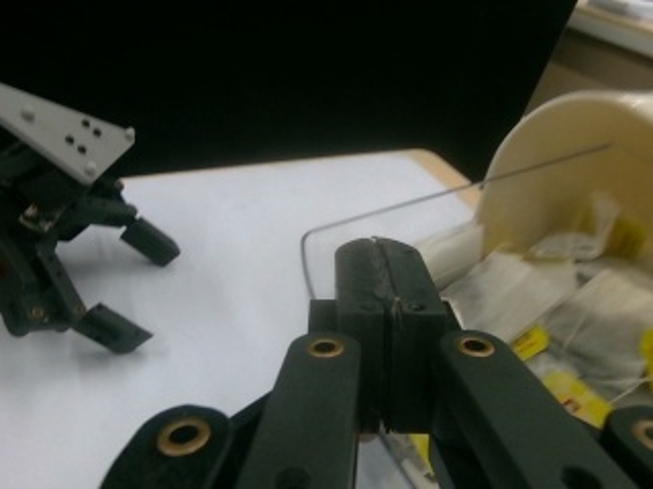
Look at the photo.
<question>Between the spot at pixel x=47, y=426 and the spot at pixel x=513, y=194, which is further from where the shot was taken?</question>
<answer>The spot at pixel x=47, y=426</answer>
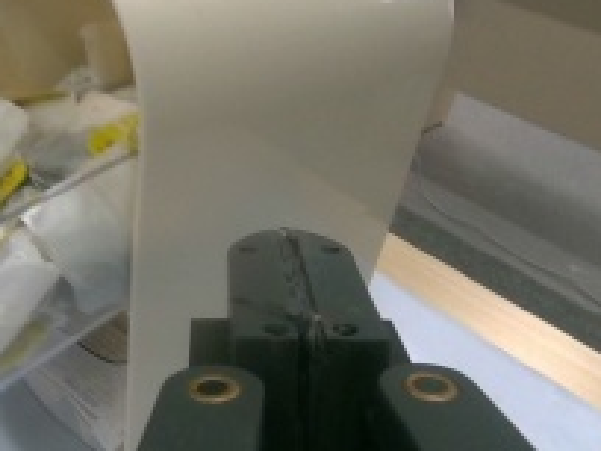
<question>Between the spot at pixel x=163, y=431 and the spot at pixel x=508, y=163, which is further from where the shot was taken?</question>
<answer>The spot at pixel x=508, y=163</answer>
